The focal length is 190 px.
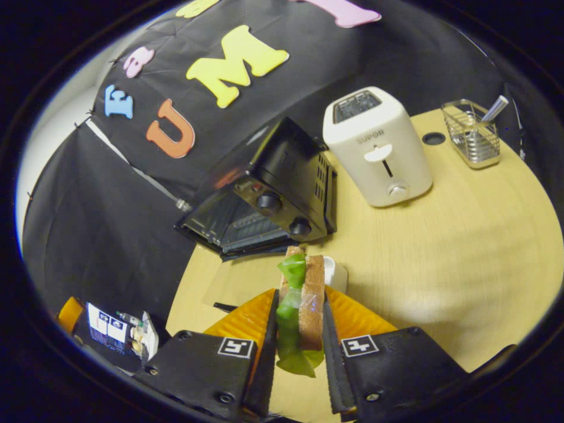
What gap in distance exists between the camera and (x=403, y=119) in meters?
0.160

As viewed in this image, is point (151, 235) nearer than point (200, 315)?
No

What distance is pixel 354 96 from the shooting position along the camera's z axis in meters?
0.272

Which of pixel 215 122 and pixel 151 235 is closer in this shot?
pixel 215 122

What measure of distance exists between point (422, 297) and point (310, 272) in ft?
0.537

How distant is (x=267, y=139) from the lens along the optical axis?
0.854ft

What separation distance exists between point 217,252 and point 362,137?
1.392 ft

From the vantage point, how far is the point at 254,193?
9.26 inches

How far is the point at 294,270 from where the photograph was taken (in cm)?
12.3

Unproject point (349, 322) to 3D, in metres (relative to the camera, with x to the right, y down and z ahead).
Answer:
(0.037, 0.070, 0.083)

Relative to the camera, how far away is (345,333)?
0.073 meters

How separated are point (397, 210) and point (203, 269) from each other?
670 millimetres

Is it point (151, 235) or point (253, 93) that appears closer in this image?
point (253, 93)

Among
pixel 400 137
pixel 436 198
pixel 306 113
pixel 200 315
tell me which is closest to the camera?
pixel 400 137

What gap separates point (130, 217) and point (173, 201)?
1.095ft

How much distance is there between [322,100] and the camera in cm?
48.0

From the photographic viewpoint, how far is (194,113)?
2.068ft

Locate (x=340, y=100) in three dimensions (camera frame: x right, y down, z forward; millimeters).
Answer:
(111, -249, 297)

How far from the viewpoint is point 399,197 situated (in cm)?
24.5

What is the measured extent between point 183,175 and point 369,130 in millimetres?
1025

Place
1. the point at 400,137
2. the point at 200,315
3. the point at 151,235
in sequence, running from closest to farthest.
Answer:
1. the point at 400,137
2. the point at 200,315
3. the point at 151,235

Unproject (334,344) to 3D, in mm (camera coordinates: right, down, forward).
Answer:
(24, 70, 65)

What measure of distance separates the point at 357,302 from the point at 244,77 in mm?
725
